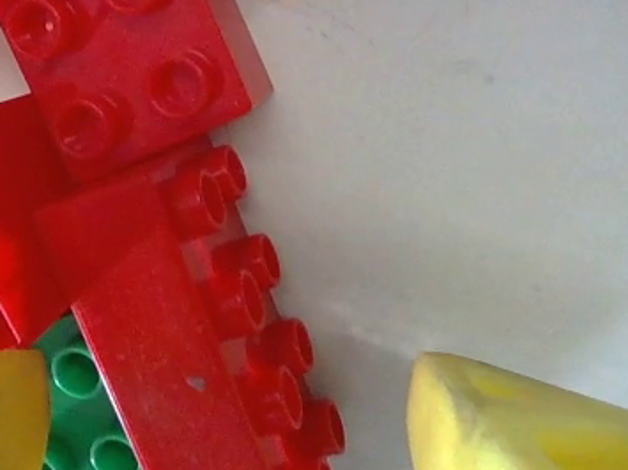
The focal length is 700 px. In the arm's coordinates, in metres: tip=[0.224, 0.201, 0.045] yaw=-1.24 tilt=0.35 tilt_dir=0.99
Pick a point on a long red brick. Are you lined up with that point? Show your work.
Long red brick: at (207, 391)
Where the gripper would land: (233, 374)
Error right in the picture: about -0.003 m
Error up in the picture: about -0.002 m
Picture right, in the arm's axes = (cos(yaw), sin(yaw)) = (cos(-1.24), sin(-1.24)) = (0.325, -0.946)
Picture up, in the arm's axes = (-sin(yaw), cos(yaw)) = (0.946, 0.325)
Move = error right * picture right + error up * picture up = -0.003 * (0.325, -0.946) + (-0.002) * (0.946, 0.325) = (-0.003, 0.002) m
Target = tip + move = (0.224, 0.201) + (-0.003, 0.002) = (0.221, 0.203) m
Distance to move = sqrt((-0.003)^2 + 0.002^2) = 0.004 m
Lined up (within 0.02 m)? 0.004 < 0.02, so yes
